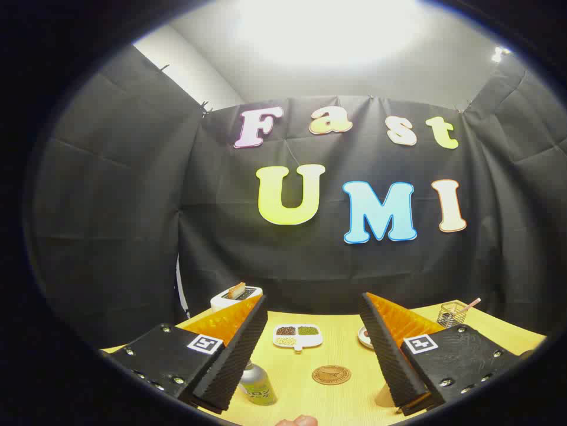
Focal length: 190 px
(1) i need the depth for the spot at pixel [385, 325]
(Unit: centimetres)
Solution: 8.0cm
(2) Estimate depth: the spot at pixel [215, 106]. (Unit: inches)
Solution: 49.1in
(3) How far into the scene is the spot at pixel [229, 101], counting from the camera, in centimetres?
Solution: 138.0cm
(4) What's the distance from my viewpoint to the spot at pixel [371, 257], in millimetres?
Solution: 711mm
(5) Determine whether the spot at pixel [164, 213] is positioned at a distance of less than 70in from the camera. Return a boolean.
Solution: True
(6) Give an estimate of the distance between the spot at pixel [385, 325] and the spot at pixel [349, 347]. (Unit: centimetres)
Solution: 49.6cm
